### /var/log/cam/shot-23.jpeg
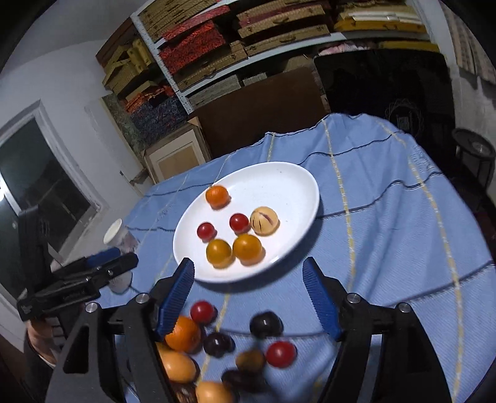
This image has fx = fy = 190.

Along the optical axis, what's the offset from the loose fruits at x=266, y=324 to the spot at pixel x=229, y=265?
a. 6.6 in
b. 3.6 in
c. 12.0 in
b.
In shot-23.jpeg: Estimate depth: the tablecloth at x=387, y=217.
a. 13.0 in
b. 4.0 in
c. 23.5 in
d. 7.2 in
d.
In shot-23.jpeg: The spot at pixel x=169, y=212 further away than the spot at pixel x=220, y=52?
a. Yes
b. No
b.
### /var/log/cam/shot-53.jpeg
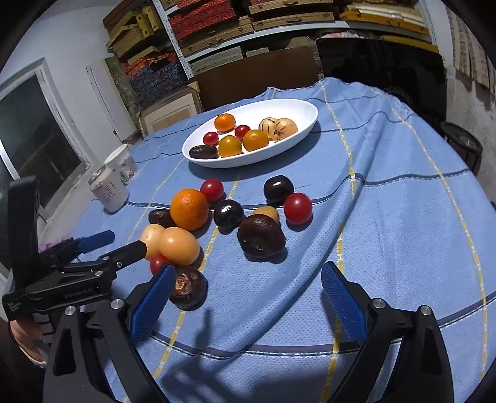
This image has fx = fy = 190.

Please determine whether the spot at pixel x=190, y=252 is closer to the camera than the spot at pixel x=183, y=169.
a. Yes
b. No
a.
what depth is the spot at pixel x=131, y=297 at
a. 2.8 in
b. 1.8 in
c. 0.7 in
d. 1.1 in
a.
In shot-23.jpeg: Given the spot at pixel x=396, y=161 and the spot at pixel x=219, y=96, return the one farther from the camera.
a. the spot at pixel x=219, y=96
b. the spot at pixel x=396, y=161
a.
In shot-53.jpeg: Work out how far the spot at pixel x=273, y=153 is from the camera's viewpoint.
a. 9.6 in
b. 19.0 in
a.
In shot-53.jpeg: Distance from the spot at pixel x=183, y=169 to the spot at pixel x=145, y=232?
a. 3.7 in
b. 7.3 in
b.
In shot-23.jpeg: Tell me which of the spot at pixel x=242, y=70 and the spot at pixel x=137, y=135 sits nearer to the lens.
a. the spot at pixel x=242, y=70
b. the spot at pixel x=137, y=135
a.
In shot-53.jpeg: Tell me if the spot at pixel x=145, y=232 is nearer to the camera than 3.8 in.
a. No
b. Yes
a.
